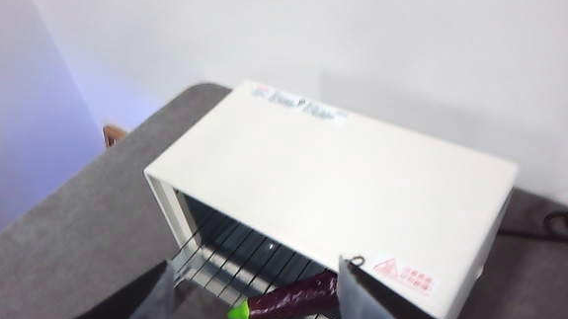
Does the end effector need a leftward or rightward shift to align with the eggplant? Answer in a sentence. I'd say right.
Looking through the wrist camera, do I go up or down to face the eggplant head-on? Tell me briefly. Needs to go down.
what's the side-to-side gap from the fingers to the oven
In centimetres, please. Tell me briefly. Just about 9.9 centimeters right.
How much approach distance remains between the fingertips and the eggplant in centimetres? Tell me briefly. 29.0 centimeters from the fingertips.
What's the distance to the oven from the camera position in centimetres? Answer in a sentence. It's about 47.8 centimeters away.
